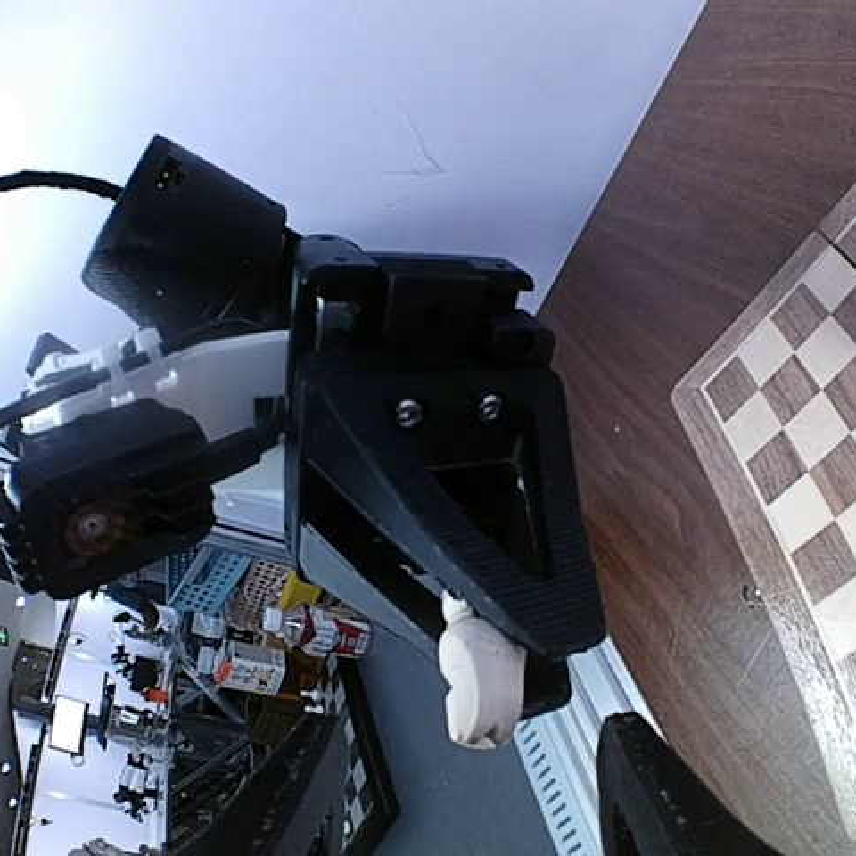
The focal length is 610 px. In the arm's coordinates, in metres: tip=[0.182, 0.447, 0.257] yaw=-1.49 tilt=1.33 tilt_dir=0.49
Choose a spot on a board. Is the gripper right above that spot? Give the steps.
Board: pixel (851, 418)
Spot straight below the gripper: (483, 748)
Error right in the image: about 0.018 m
Error up in the image: about 0.146 m
Image right, in the arm's axes = (cos(yaw), sin(yaw)) = (cos(-1.49), sin(-1.49)) = (0.081, -0.997)
Image up, in the arm's axes = (-sin(yaw), cos(yaw)) = (0.997, 0.081)
Move = error right * image right + error up * image up = 0.018 * (0.081, -0.997) + 0.146 * (0.997, 0.081) = (0.147, -0.006) m
Target = tip + move = (0.182, 0.447) + (0.147, -0.006) = (0.329, 0.441) m
Distance to move = sqrt(0.147^2 + (-0.006)^2) = 0.147 m
Lined up (within 0.02 m)? 0.147 >= 0.02, so no
